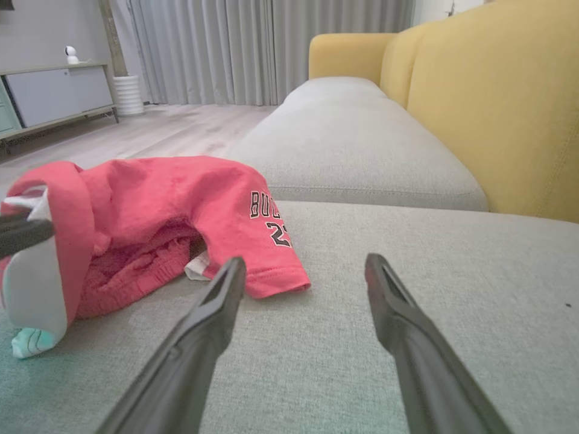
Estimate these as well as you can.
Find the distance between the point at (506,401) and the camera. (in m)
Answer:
It's roughly 0.144 m from the lens.
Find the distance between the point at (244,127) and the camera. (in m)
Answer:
It's roughly 2.562 m from the lens.
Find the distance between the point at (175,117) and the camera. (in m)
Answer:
It's roughly 3.020 m from the lens.
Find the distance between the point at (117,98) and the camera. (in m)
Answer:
It's roughly 2.936 m from the lens.
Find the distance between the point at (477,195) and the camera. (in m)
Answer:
It's roughly 0.518 m from the lens.
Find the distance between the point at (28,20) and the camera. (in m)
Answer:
It's roughly 2.311 m from the lens.
